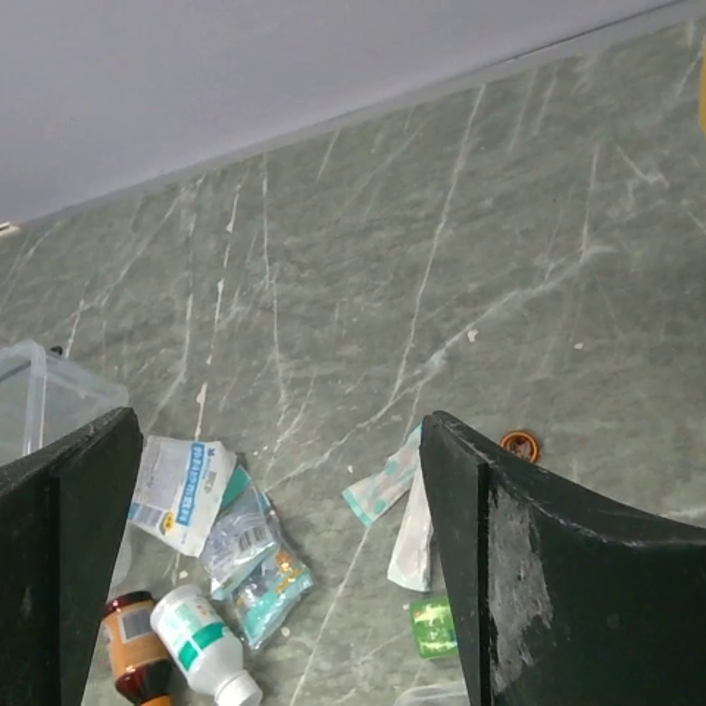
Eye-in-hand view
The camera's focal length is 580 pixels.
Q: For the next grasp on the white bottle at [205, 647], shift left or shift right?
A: Left
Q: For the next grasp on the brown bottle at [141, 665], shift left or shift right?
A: Left
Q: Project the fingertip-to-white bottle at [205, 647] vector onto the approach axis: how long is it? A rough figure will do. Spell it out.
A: Fifteen millimetres
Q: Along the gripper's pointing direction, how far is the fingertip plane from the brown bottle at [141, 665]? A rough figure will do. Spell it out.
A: Ten millimetres
